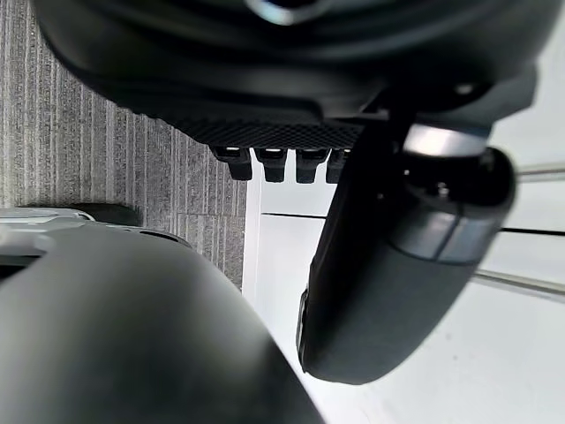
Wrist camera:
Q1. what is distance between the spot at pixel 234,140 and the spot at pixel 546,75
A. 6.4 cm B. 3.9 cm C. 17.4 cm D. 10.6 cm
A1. C.

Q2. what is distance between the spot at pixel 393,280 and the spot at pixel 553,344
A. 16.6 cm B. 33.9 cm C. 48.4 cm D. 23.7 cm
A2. A.

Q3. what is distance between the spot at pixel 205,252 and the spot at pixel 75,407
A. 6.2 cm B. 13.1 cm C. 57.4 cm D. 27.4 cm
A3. C.

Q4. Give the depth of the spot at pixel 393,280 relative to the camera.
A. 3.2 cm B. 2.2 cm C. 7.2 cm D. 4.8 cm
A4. D.

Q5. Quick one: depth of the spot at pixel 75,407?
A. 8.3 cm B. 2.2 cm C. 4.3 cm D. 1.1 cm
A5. C.

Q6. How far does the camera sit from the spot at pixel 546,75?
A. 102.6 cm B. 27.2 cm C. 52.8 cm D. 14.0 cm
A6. D.

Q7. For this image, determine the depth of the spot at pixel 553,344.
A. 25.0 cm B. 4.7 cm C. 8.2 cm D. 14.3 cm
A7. D.

